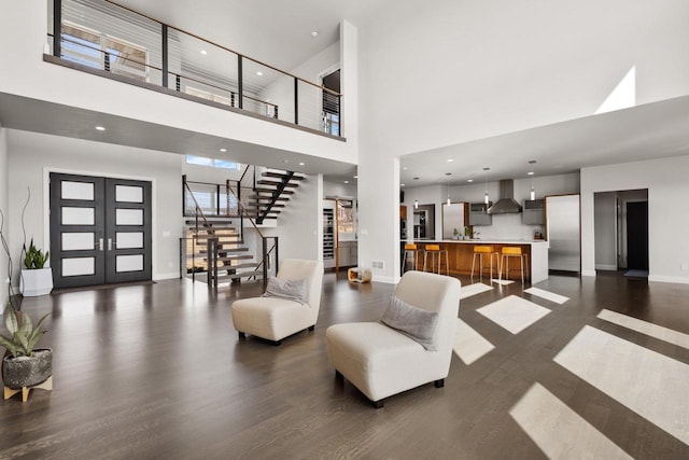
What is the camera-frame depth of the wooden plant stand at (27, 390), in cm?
243.0
